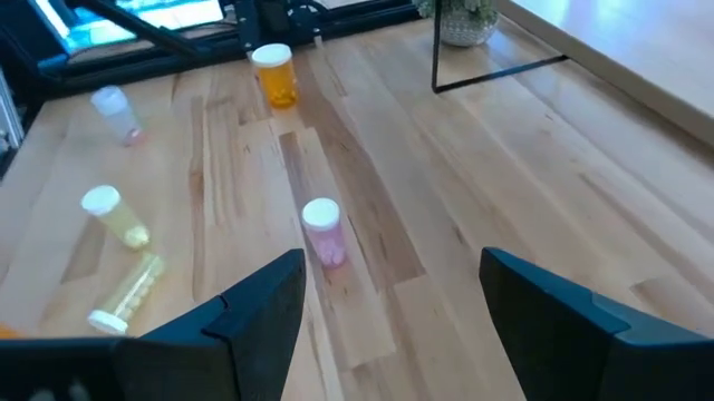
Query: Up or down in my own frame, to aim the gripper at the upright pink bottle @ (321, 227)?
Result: You'd move down.
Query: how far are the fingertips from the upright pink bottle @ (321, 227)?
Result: That's about 0.153 m.
